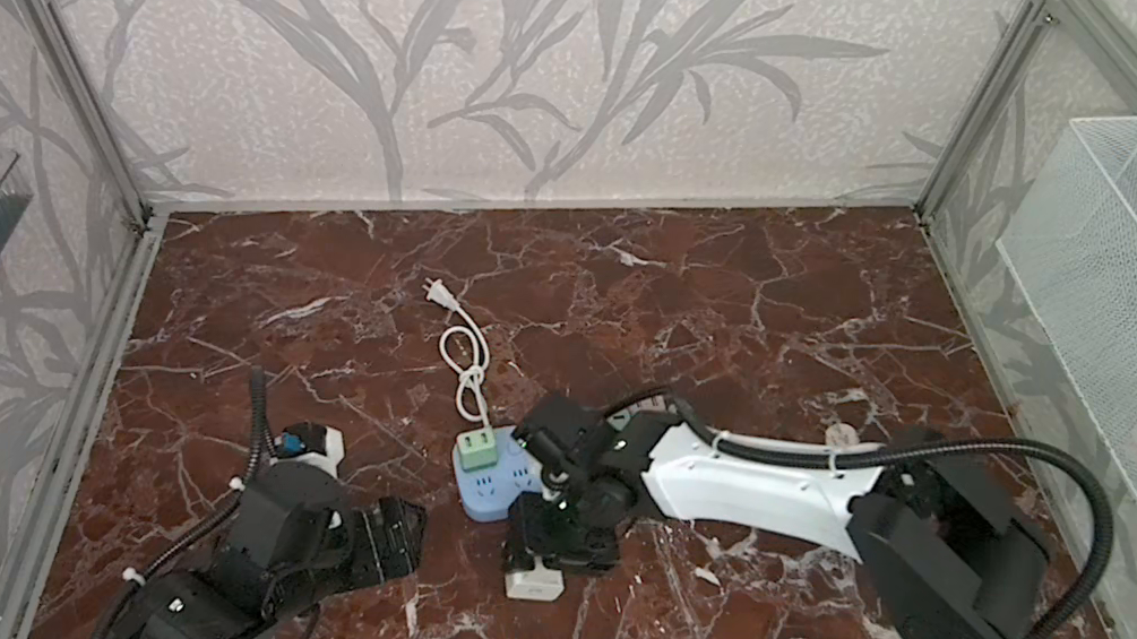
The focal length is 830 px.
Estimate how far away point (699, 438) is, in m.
0.631
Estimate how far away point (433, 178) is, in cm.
125.0
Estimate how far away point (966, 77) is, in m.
1.118
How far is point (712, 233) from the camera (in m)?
1.222
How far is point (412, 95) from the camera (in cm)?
113.8
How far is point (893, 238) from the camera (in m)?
1.216
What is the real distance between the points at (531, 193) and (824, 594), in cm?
67.4
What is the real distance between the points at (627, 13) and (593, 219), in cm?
31.0
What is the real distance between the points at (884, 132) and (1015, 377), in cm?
37.7
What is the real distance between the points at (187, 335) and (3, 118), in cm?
33.5
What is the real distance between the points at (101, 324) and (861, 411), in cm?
102.1
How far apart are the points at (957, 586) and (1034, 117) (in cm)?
81.7
